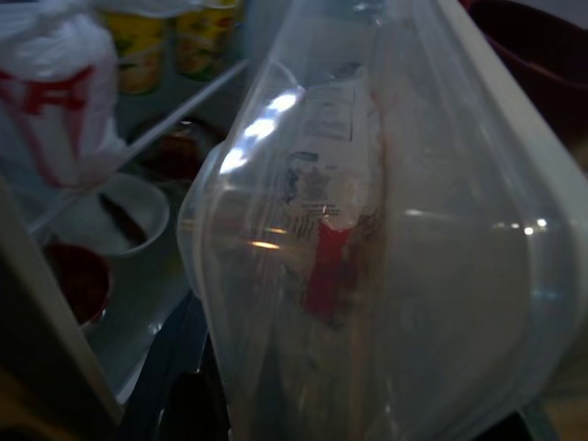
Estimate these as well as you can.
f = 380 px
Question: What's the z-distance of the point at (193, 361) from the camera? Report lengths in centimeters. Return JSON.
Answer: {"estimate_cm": 6.7}

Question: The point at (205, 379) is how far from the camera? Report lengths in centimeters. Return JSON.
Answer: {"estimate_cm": 6.9}

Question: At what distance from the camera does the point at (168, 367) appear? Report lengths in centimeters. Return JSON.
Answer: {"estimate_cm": 6.6}

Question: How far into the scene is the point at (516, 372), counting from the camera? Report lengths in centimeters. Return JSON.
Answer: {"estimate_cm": 9.6}

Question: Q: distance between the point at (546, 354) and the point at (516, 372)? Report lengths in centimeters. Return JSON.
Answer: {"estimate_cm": 0.9}

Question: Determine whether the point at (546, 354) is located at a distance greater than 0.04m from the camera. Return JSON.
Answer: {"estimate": true}

